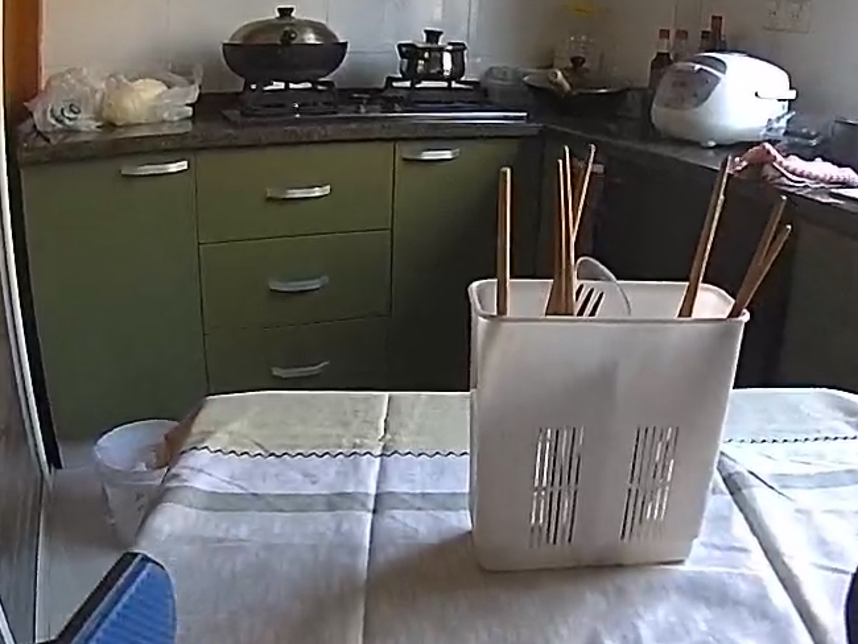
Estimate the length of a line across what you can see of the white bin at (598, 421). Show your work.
Physical span ≈ 13.7 cm
Edges: (471, 424), (722, 424)
Span in pixels = 722 − 471 = 251 px
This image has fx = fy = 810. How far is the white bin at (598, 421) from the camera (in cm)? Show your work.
Distance = focal length × physical span / span in pixels = 810 × 13.7 / 251 = 44.2 cm
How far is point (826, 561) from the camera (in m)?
0.468
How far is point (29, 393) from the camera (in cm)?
155.3
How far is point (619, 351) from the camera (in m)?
0.408
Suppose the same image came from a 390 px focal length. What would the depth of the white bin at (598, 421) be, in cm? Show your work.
Distance = focal length × physical span / span in pixels = 390 × 13.7 / 251 = 21.3 cm
